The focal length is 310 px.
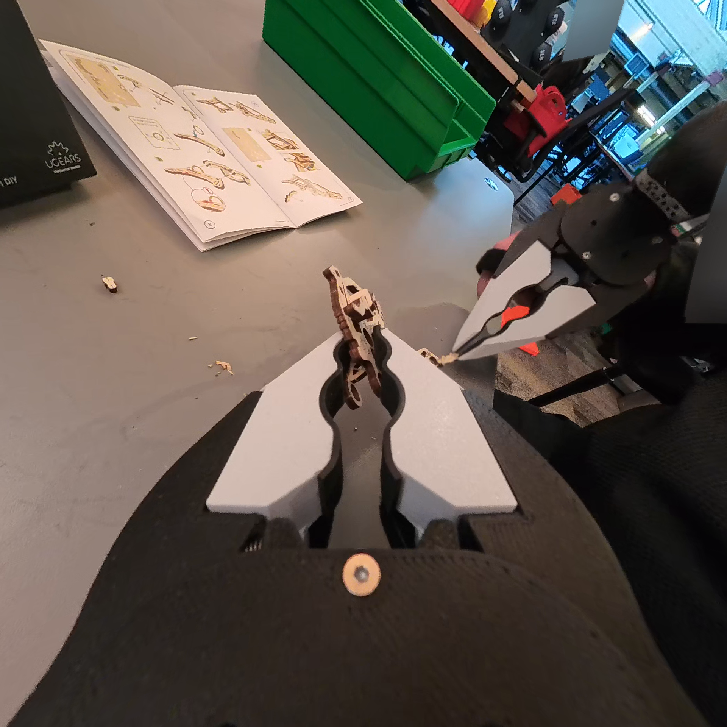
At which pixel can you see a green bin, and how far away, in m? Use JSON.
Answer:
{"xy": [377, 78], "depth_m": 0.358}

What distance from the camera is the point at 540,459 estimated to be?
0.073 m

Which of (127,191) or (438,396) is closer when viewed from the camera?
(438,396)

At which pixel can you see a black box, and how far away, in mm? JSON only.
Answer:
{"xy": [35, 118], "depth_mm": 144}

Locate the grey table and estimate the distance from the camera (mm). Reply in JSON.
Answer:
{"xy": [157, 334], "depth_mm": 162}

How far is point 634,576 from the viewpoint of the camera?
0.170m

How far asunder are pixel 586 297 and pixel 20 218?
0.343 metres

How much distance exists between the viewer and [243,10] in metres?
0.415

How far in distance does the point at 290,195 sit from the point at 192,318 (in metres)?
0.154

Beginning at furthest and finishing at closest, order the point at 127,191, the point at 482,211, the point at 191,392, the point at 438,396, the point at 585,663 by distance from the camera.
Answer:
1. the point at 482,211
2. the point at 127,191
3. the point at 191,392
4. the point at 438,396
5. the point at 585,663

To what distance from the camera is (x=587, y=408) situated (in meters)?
1.926

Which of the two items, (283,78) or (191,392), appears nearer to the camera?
(191,392)

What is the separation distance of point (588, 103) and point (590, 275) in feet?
18.053

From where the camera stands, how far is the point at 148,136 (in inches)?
8.05

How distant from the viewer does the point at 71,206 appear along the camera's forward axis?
6.70 inches

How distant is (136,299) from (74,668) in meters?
0.166

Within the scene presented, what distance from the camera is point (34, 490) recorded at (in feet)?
0.372

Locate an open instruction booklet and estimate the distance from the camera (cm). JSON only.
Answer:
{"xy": [204, 145], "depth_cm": 23.5}

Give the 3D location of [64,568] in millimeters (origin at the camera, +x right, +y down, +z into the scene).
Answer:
(-106, 73, 108)

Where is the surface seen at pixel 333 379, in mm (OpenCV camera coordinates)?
(-10, 5, 101)

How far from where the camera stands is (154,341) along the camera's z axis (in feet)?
0.522
